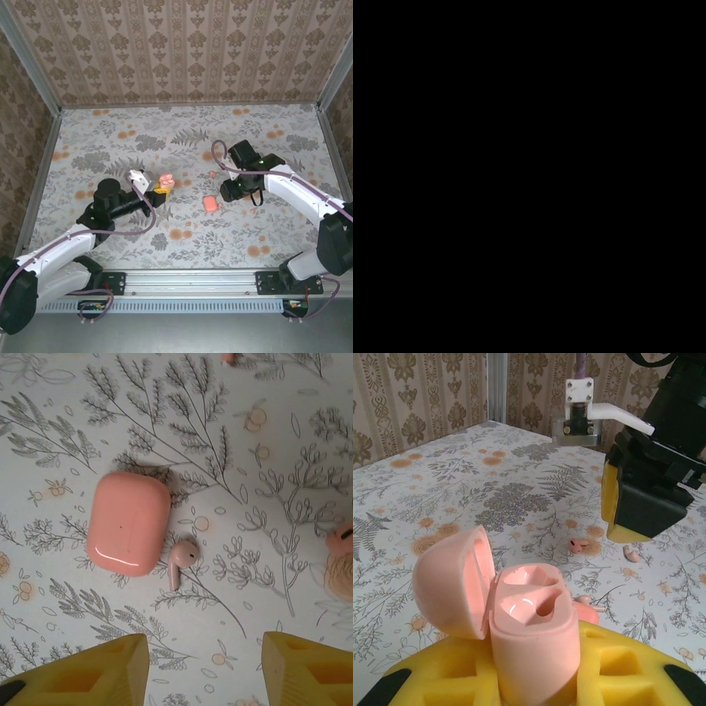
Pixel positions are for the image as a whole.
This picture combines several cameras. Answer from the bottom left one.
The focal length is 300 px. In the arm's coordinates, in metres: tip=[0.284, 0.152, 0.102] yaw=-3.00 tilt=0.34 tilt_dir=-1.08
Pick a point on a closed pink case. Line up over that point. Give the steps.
Closed pink case: pixel (128, 522)
Going straight down, the gripper lands at: (220, 573)
Offset right in the image ≈ -0.050 m
Offset up in the image ≈ 0.034 m
Image right, in the arm's axes = (cos(yaw), sin(yaw)) = (cos(-3.00), sin(-3.00)) = (-0.990, -0.141)
Image up, in the arm's axes = (-sin(yaw), cos(yaw)) = (0.141, -0.990)
Move = offset right × image right + offset up × image up = -0.050 × (-0.990, -0.141) + 0.034 × (0.141, -0.990) = (0.054, -0.027) m
Target = tip + move = (0.284, 0.152) + (0.054, -0.027) = (0.338, 0.125) m
Distance to move = √(0.054² + (-0.027)²) = 0.060 m
Lined up to begin with (within 0.02 m)? 0.060 ≥ 0.02, so no
